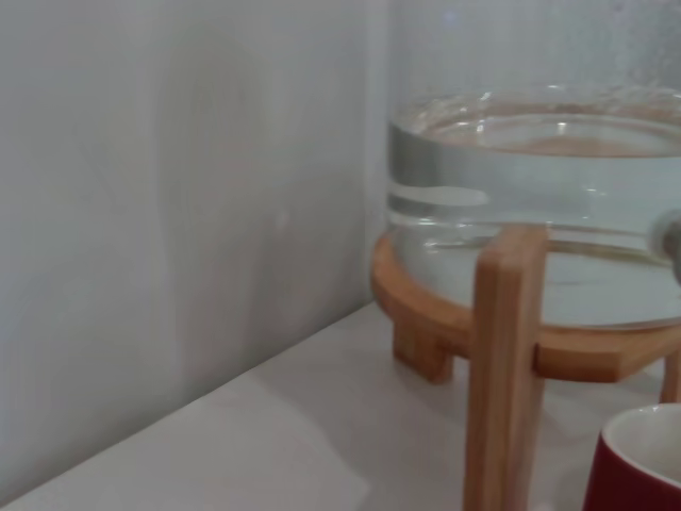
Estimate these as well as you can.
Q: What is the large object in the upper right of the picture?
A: A glass container holding water
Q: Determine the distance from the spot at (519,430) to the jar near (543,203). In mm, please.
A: 75 millimeters
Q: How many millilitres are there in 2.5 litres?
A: 2500 millilitres
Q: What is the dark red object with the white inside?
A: A cup or mug
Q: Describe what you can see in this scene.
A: A clear glass container partly filled with water sits on a wooden stand on a white surface, next to a plain pale wall. Part of a dark red cup with a white inside shows at the bottom right.
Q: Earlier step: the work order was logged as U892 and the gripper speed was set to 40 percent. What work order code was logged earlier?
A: The work order was logged as U892.
